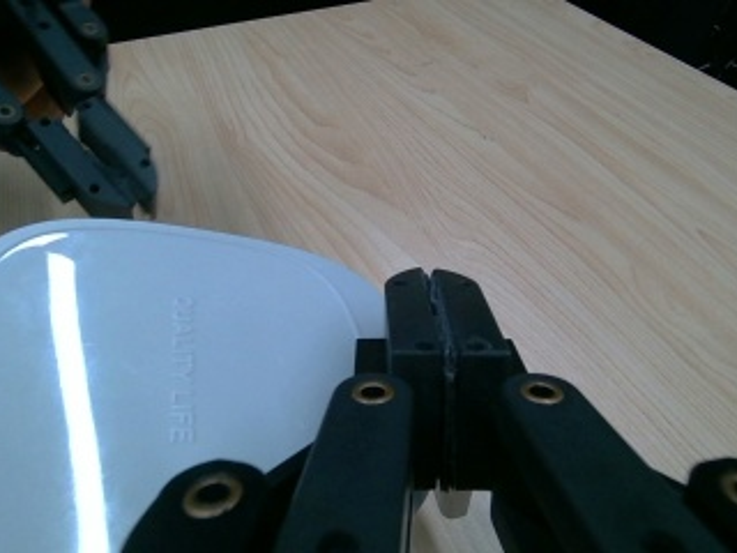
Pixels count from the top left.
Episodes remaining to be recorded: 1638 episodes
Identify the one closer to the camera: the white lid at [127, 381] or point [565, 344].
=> It looks like the white lid at [127, 381] is nearer.
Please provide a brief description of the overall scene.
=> Two black robotic grippers are positioned over a table with a light wood-grain surface. A glossy, pale plastic object with rounded corners and raised lettering lies at the left, reflecting a bright strip of light. The background beyond the table is dark.
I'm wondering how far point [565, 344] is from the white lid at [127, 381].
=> Straight line: 209 millimetres.
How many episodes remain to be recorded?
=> 1638 episodes
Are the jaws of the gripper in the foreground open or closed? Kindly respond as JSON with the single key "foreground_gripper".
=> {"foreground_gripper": "closed"}
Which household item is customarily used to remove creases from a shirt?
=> A clothes iron
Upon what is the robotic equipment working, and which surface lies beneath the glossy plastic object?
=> The glossy plastic object is on the table with the wood-grain surface, beneath the robotic grippers.
